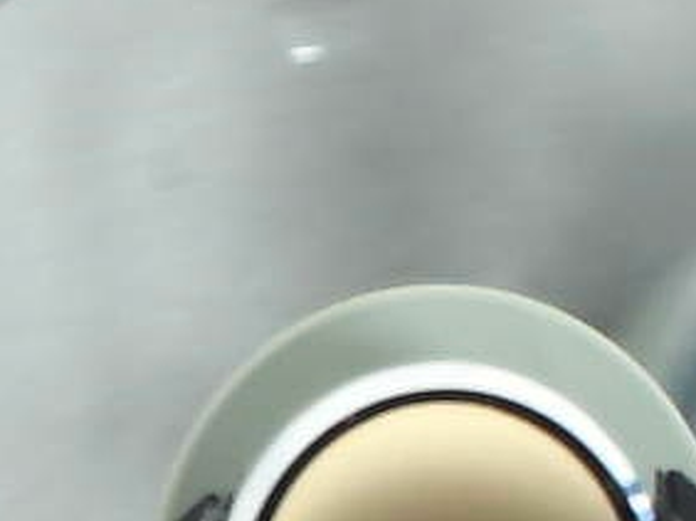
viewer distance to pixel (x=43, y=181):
0.435 m
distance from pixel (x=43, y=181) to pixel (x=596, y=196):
0.208 m
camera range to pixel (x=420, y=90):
0.430 m
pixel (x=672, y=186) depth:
0.413 m
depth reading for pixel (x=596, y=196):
0.415 m
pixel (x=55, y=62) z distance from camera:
0.445 m
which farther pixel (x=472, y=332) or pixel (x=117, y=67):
Pixel (x=117, y=67)
